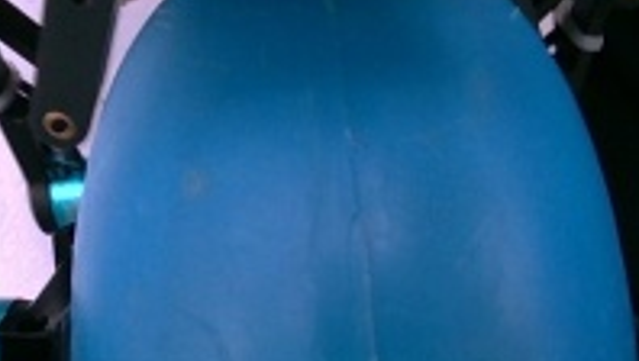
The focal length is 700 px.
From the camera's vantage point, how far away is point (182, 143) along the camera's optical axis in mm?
73

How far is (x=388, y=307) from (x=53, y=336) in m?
0.04

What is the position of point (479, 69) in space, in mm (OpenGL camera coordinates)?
(17, 12, -77)

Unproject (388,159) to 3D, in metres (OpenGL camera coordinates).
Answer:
(0.007, 0.002, -0.072)

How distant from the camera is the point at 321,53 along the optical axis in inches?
3.00

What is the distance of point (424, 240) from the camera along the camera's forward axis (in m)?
0.07

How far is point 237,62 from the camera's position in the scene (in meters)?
0.08

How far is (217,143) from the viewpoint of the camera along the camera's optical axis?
7.2 cm

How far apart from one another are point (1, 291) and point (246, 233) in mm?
238

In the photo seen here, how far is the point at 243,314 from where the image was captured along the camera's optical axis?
2.63 inches

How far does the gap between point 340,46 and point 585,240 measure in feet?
0.11

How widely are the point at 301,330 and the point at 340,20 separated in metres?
0.03

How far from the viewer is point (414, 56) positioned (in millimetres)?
77

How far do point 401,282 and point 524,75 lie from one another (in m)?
0.03

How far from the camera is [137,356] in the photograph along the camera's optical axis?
0.07 metres

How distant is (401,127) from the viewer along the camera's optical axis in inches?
2.89

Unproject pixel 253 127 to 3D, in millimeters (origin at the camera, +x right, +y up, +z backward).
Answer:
(-7, 5, -73)
